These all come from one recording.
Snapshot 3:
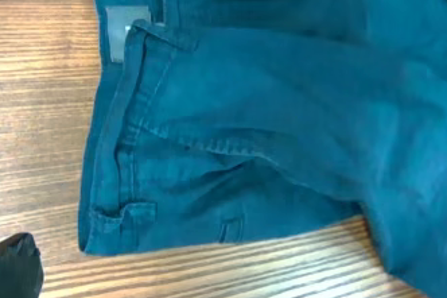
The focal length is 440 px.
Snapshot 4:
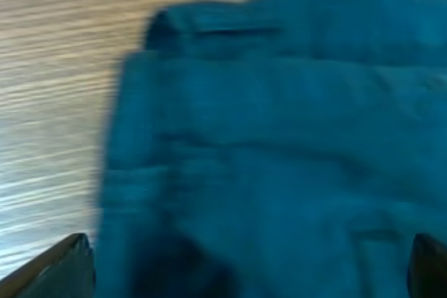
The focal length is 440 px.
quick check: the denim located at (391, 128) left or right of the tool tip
Right.
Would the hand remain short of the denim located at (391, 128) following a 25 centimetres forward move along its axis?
No.
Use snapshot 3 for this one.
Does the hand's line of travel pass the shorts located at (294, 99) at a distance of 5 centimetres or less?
No.
